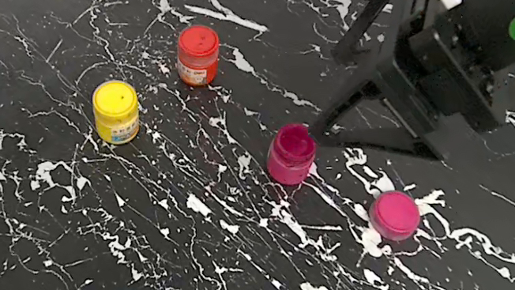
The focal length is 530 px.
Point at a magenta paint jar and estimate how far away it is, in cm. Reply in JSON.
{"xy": [289, 160], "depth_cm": 38.3}
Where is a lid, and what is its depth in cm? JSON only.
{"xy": [200, 42], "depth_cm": 42.5}
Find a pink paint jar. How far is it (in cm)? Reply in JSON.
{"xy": [395, 210], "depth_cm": 38.4}
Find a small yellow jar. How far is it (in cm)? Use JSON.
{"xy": [115, 101], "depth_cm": 39.1}
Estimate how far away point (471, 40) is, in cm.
25.4
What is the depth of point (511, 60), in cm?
25.2
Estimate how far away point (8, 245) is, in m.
0.365
